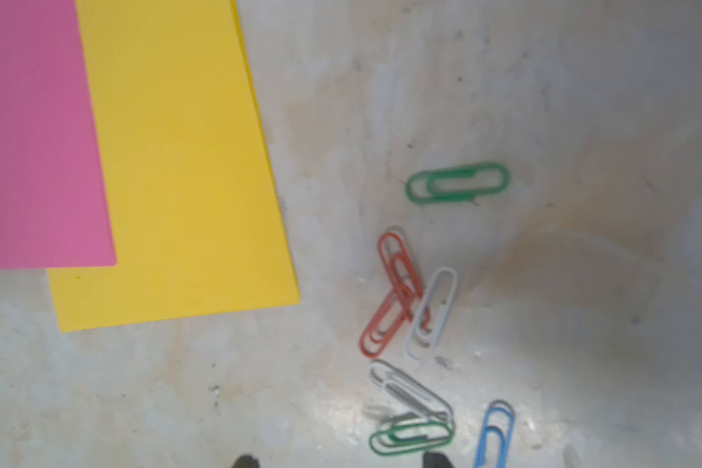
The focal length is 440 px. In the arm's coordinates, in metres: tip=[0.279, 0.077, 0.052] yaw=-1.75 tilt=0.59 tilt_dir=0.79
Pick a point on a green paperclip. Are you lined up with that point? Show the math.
Green paperclip: at (444, 175)
Spot straight below the gripper: (416, 376)
Error right in the image ≈ 0.007 m
Error up in the image ≈ 0.056 m
Image right, in the arm's axes = (cos(yaw), sin(yaw)) = (cos(-1.75), sin(-1.75)) = (-0.178, -0.984)
Image up, in the arm's axes = (-sin(yaw), cos(yaw)) = (0.984, -0.178)
Move = error right × image right + error up × image up = 0.007 × (-0.178, -0.984) + 0.056 × (0.984, -0.178) = (0.054, -0.017) m
New position = tip + move = (0.279, 0.077) + (0.054, -0.017) = (0.333, 0.060) m
Distance to move = √(0.054² + (-0.017)²) = 0.057 m
Lined up (within 0.02 m)? 0.057 ≥ 0.02, so no
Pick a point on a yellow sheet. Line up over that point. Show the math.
Yellow sheet: at (188, 177)
Spot straight below the gripper: (416, 376)
Error right in the image ≈ -0.089 m
Error up in the image ≈ 0.052 m
Image right, in the arm's axes = (cos(yaw), sin(yaw)) = (cos(-1.75), sin(-1.75)) = (-0.178, -0.984)
Image up, in the arm's axes = (-sin(yaw), cos(yaw)) = (0.984, -0.178)
Move = error right × image right + error up × image up = -0.089 × (-0.178, -0.984) + 0.052 × (0.984, -0.178) = (0.067, 0.078) m
New position = tip + move = (0.279, 0.077) + (0.067, 0.078) = (0.346, 0.155) m
Distance to move = √(0.067² + 0.078²) = 0.103 m
Lined up before the move (within 0.02 m)? 0.103 ≥ 0.02, so no
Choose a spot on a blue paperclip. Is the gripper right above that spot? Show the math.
Blue paperclip: at (501, 405)
Spot straight below the gripper: (416, 376)
Error right in the image ≈ 0.024 m
Error up in the image ≈ -0.003 m
Image right, in the arm's axes = (cos(yaw), sin(yaw)) = (cos(-1.75), sin(-1.75)) = (-0.178, -0.984)
Image up, in the arm's axes = (-sin(yaw), cos(yaw)) = (0.984, -0.178)
Move = error right × image right + error up × image up = 0.024 × (-0.178, -0.984) + (-0.003) × (0.984, -0.178) = (-0.007, -0.023) m
New position = tip + move = (0.279, 0.077) + (-0.007, -0.023) = (0.272, 0.054) m
Distance to move = √((-0.007)² + (-0.023)²) = 0.024 m
Lined up (within 0.02 m)? 0.024 ≥ 0.02, so no
